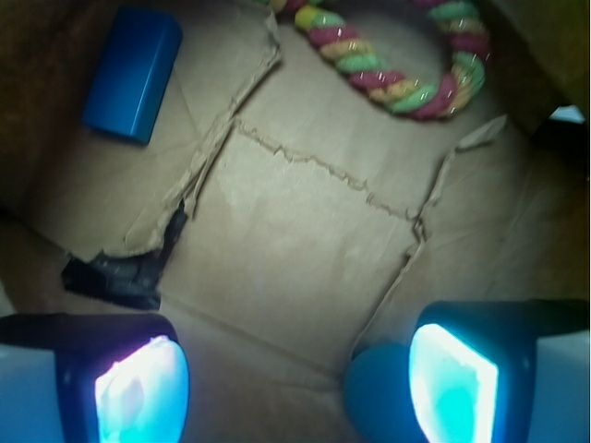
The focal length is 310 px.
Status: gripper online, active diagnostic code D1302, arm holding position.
Given 7 cm, is the blue ball near column 373, row 391 nearer the camera than that? Write 1 for yes and 0 for no.
0
For this image, is the point at column 331, row 368 less than 20 cm away from the camera? Write 1 for yes and 0 for no.
1
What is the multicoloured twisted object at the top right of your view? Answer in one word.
Rope
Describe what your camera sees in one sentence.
My two gripper fingers, lit by bright bluish light, are over torn brown cardboard with a blue block, a multicoloured twisted rope, a black object and a rounded teal object around it.
Give the depth of the point at column 588, row 232 relative to the camera. Use cm.
13.8 cm
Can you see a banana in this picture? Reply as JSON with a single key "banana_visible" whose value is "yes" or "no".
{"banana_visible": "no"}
Estimate how far from the lens the point at column 199, row 106 is. Use cm.
15.1 cm
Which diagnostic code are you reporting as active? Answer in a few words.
Code D1302
